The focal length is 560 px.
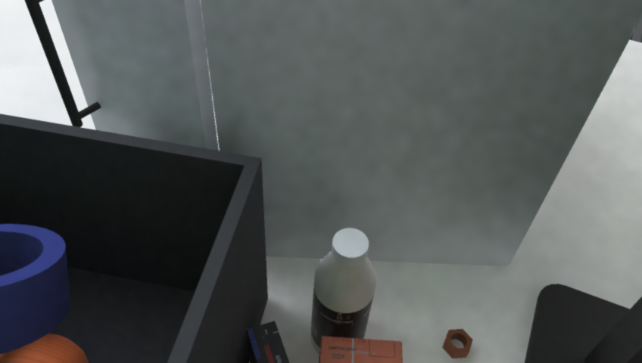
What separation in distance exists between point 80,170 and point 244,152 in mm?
144

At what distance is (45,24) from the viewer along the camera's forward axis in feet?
1.72

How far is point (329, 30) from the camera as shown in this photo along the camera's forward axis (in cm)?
42.5

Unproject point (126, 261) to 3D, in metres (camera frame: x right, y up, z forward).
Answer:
(-0.204, -0.084, 0.591)

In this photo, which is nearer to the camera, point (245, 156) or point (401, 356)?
point (245, 156)

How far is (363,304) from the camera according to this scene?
494 mm

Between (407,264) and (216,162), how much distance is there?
0.30 meters

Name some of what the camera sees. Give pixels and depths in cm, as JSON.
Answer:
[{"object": "nut", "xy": [462, 338], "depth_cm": 58.6}, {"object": "bottle", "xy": [343, 289], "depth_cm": 47.7}]

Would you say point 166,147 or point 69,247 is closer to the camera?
point 166,147

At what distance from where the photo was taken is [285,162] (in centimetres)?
53.3

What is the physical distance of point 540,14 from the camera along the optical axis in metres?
0.41

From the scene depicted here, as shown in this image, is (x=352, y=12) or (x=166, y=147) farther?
(x=166, y=147)

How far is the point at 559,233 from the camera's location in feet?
2.27

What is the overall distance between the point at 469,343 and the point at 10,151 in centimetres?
47.2

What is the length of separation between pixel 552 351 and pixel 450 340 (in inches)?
4.14

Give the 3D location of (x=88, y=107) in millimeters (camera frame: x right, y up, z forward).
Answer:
(-255, 81, 616)

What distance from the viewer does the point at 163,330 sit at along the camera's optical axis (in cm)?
58.0

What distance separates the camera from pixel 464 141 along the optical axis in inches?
19.99
